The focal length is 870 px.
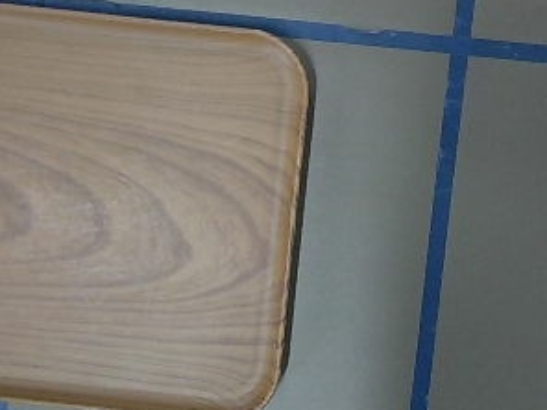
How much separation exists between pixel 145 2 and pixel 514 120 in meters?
0.214

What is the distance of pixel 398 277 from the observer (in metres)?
0.489

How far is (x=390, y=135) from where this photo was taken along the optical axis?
1.558 feet

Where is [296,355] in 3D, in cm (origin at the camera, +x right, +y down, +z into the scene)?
(1.4, 8.5, 50.2)

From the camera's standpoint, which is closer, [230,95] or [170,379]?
[230,95]

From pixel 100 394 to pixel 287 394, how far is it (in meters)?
0.106

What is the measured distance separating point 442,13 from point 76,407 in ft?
0.996

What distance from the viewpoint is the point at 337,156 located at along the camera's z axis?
1.574 feet

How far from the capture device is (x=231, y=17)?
472mm

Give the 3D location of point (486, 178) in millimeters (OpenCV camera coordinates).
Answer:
(119, -15, 475)

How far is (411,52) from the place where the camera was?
466mm

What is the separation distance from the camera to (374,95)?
0.472m

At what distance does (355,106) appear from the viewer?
474 millimetres

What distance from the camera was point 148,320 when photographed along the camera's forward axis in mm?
504

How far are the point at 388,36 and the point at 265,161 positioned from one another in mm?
97

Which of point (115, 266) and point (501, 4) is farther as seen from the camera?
point (115, 266)

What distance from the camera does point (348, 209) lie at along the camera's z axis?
0.484m

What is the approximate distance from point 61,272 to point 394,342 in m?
0.192

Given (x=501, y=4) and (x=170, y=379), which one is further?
(x=170, y=379)

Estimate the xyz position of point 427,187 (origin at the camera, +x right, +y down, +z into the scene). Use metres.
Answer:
(0.086, -0.010, 0.478)

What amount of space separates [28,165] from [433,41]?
235mm
